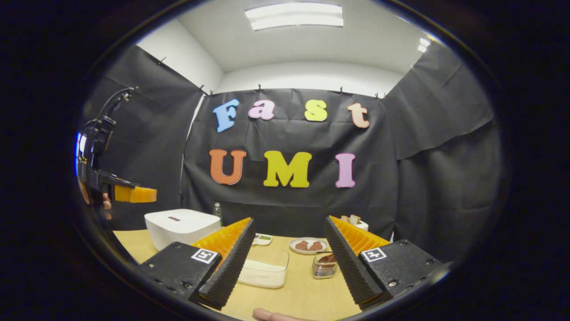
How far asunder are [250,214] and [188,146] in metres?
0.88

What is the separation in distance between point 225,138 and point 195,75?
1470 millimetres

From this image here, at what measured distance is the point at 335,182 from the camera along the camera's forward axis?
3.525 feet

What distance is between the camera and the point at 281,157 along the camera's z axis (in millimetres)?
1104

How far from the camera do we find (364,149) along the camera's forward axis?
3.559 feet

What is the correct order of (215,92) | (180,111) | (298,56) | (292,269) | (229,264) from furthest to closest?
(298,56), (215,92), (180,111), (292,269), (229,264)

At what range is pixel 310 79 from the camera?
1.60 meters

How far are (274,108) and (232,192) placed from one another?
879 millimetres

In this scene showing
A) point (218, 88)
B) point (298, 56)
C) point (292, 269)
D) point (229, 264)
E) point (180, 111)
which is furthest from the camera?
point (218, 88)

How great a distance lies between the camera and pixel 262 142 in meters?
1.12

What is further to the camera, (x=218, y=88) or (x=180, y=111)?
(x=218, y=88)

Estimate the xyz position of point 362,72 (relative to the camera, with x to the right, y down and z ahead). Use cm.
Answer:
(114.6, -154.9, 151.3)

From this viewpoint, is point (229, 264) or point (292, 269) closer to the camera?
point (229, 264)

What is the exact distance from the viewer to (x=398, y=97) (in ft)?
2.75

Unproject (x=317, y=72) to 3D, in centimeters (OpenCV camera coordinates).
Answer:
(44.0, -145.6, 162.1)

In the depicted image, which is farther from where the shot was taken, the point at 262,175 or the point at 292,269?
the point at 262,175

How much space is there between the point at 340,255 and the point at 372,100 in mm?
1604

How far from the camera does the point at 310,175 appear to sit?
3.581ft

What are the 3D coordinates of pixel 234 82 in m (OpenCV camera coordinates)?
(-0.829, -1.473, 1.845)

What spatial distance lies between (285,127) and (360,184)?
0.81 m

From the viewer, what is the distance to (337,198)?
1.05m

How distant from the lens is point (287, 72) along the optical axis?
170.8 cm

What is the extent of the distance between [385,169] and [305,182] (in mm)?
709
